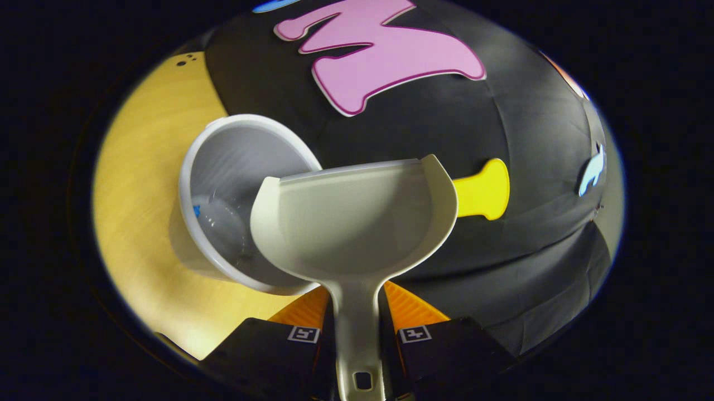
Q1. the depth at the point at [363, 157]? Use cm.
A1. about 37.5 centimetres

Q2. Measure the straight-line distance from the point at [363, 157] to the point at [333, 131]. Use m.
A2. about 0.094 metres

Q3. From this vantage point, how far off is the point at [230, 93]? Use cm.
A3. about 31.8 centimetres

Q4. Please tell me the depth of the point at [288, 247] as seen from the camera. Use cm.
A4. about 15.6 centimetres

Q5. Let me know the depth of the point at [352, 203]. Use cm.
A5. about 17.1 centimetres

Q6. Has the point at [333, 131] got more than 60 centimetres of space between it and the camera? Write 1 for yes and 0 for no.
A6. 0

